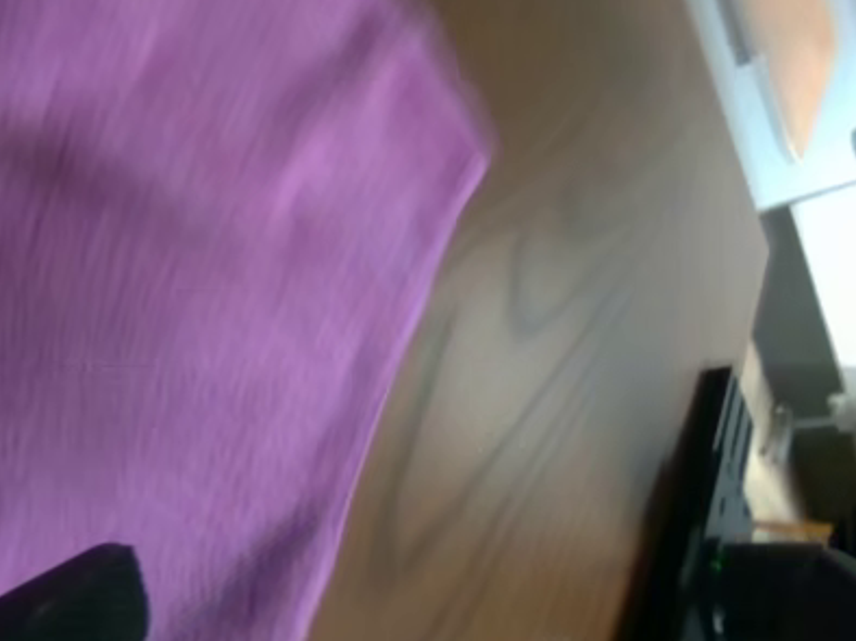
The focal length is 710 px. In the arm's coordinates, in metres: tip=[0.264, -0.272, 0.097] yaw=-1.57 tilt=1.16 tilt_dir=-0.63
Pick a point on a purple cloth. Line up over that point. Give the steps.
Purple cloth: pixel (124, 159)
Going straight down, the gripper lands at: (66, 590)
Error right in the picture ≈ -0.009 m (measured in the arm's xy plane; from this camera angle, the point appears right of the landing spot)
Error up in the picture ≈ 0.106 m
Picture right, in the arm's axes = (cos(yaw), sin(yaw)) = (cos(-1.57), sin(-1.57)) = (0.001, -1.000)
Picture up, in the arm's axes = (-sin(yaw), cos(yaw)) = (1.000, 0.001)
Move = error right × picture right + error up × picture up = -0.009 × (0.001, -1.000) + 0.106 × (1.000, 0.001) = (0.106, 0.009) m
Goal = tip + move = (0.264, -0.272) + (0.106, 0.009) = (0.370, -0.263) m
Distance to move = √(0.106² + 0.009²) = 0.106 m
Lined up to begin with (within 0.02 m)? 0.106 ≥ 0.02, so no
